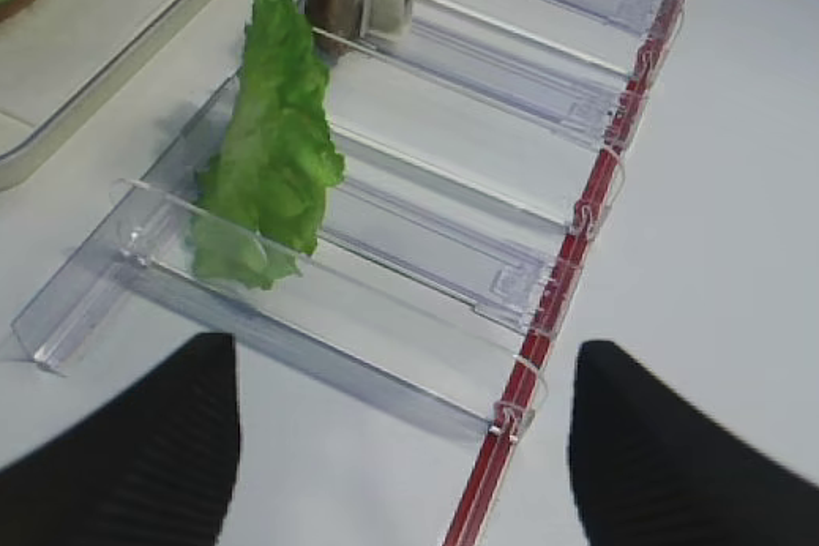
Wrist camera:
How far in front of the end effector tip, along its axis, is the lettuce leaf at (x=273, y=171)? Roughly 0.160 metres.
Where along the depth axis is the red strip, counting from the camera? Roughly 0.272 metres.
In the gripper's own frame, what is the left/right and up/down move toward the red strip? Right by 0.019 metres, down by 0.134 metres.
In which direction and by how much should the end effector translate sideways to align with the lettuce leaf at (x=273, y=171)? Left by 0.050 metres.
